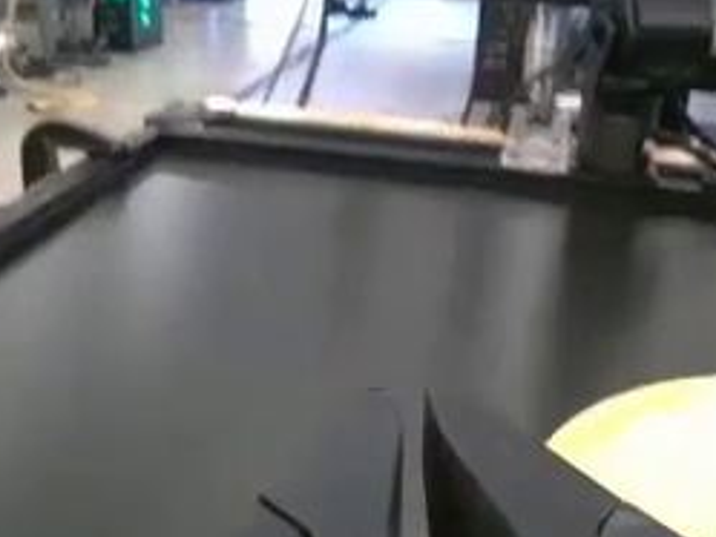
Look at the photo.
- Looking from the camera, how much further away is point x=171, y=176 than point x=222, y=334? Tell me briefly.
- I'd say 22.3cm.
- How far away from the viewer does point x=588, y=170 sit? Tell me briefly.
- 71.3cm.
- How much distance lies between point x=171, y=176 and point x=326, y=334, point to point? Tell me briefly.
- approx 27.4cm
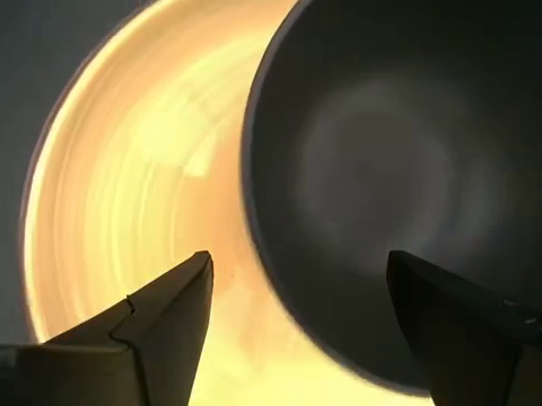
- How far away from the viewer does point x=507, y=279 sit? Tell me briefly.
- 15.2cm.
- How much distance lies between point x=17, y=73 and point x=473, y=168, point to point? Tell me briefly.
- approx 20.9cm
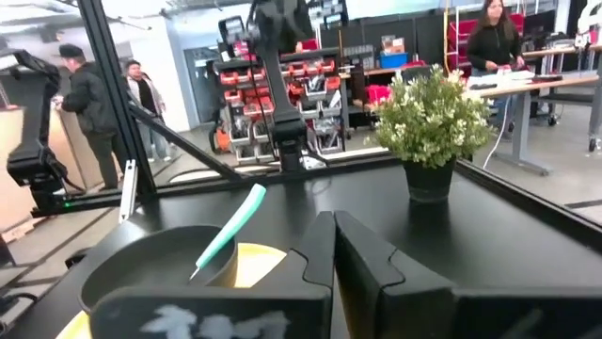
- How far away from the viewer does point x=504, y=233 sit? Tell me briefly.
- 41.1cm.
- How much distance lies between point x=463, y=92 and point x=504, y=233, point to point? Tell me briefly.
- approx 20.5cm
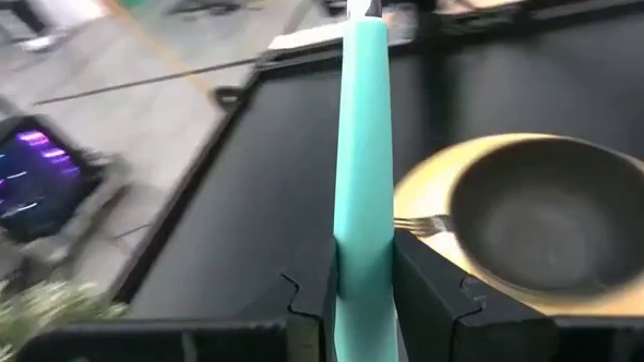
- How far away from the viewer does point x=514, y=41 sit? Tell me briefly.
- 54.4cm.
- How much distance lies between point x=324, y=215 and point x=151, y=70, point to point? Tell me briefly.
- approx 370.0cm
